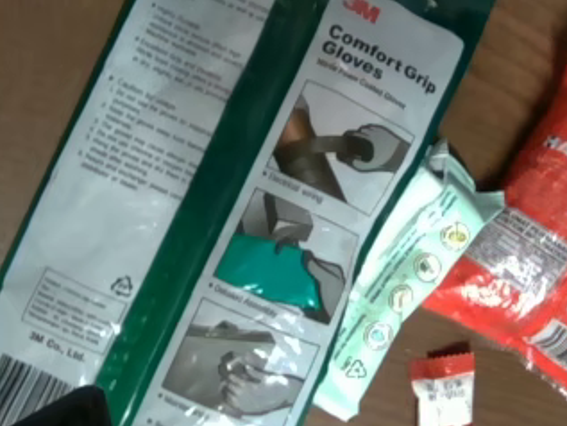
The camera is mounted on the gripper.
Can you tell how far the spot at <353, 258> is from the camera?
Somewhere near 23.5 centimeters.
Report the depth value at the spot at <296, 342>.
Around 23.3 centimeters.
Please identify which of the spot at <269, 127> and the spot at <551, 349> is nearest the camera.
Pretty sure it's the spot at <269, 127>.
